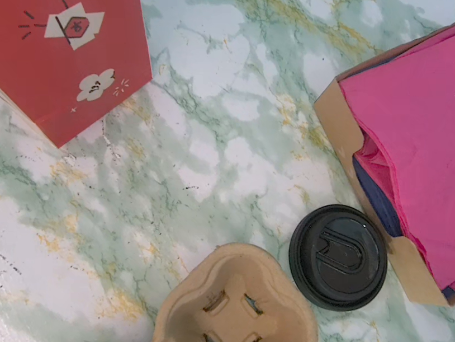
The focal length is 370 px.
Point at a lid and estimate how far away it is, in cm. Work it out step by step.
Location: (338, 259)
Edge pixels: (289, 258), (387, 258)
Apparent span = 387 − 289 = 98 px
Real span ≈ 8.9 cm
Depth = focal length × real span / apparent span = 370 × 8.9 / 98 = 33.6 cm
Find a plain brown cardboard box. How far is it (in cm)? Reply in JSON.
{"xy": [331, 107], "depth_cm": 36.3}
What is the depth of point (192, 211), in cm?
34.8
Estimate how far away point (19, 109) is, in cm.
26.6
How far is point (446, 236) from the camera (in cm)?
33.5
